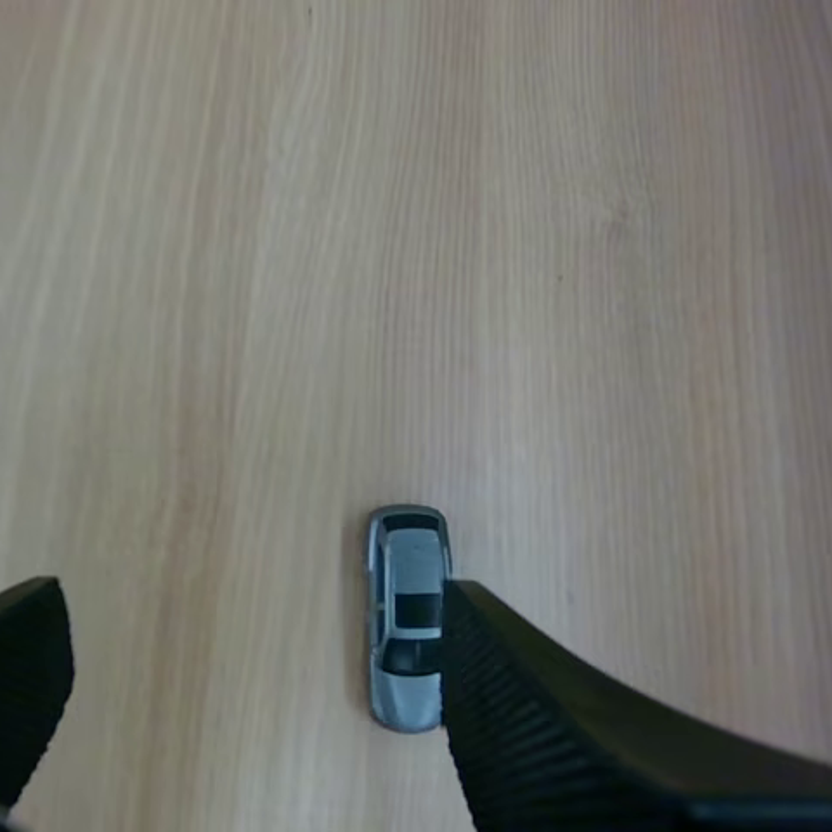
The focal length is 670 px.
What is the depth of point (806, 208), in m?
0.29
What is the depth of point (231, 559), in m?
0.21
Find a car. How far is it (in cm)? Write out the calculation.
Pixel: (409, 545)
Edges: (409, 505), (409, 732)
Size in the image = 732 - 505 = 227 px
Actual size ≈ 6.7 cm
Distance = focal length * actual size / size in the image = 670 * 6.7 / 227 = 19.8 cm
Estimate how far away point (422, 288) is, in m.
0.24
